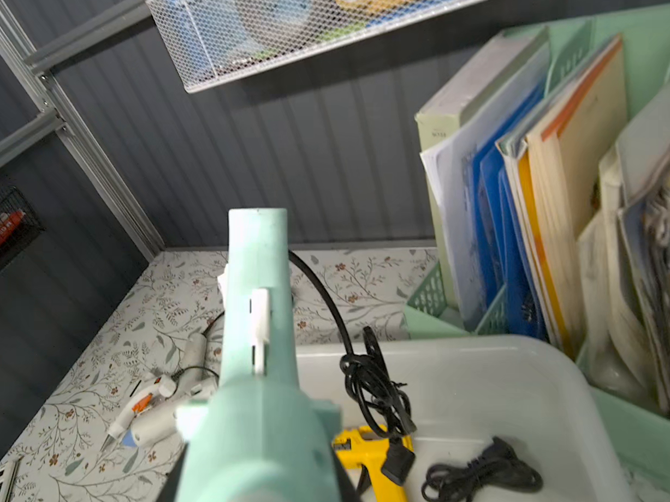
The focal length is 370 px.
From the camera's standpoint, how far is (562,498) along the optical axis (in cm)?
34.1

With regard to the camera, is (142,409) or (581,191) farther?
(142,409)

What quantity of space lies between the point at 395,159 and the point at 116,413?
23.94 inches

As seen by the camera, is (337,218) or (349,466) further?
(337,218)

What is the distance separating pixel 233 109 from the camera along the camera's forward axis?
629 mm

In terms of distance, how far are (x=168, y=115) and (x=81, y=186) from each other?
28.3 cm

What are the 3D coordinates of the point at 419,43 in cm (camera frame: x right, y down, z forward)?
(10.4, -25.1, 50.6)

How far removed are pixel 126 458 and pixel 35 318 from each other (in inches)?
14.20

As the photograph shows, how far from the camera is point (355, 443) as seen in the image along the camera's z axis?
0.415 meters

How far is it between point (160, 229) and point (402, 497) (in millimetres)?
799

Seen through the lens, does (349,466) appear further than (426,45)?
No

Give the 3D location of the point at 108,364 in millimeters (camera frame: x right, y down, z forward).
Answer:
(-442, 207, 647)

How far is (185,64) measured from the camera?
0.471 meters

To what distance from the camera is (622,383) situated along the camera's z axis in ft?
1.345

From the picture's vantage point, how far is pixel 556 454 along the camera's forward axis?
343 millimetres

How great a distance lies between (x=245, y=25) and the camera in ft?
1.378

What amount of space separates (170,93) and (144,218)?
0.364 m

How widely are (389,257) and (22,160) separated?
0.727 meters

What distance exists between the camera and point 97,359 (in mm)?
665

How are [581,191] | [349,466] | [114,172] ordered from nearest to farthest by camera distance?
[349,466] < [581,191] < [114,172]

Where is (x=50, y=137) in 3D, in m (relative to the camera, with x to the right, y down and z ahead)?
(-0.600, -0.226, 0.672)

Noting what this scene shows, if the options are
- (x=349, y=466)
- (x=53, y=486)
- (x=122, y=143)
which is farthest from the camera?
(x=122, y=143)

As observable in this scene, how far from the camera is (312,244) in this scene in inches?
31.39
